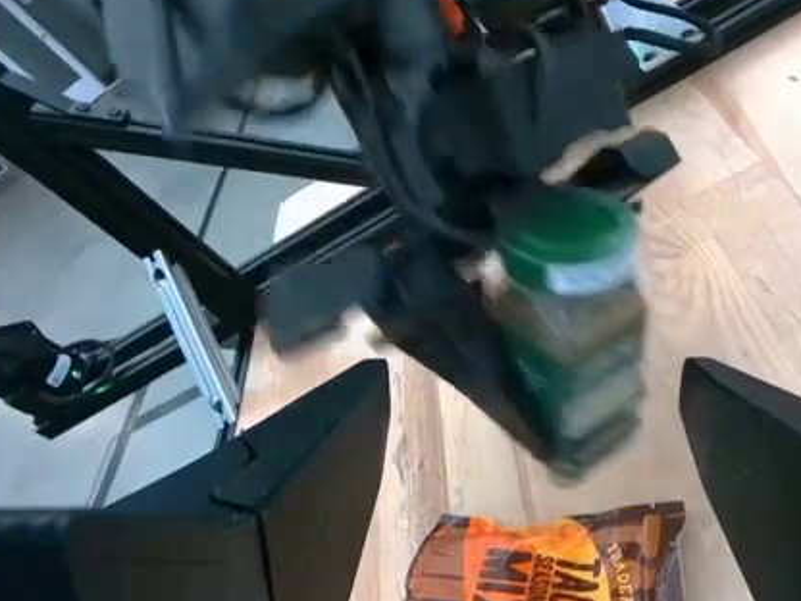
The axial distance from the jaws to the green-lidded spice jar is 0.084 m.
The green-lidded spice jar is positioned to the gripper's right.
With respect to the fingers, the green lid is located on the right.
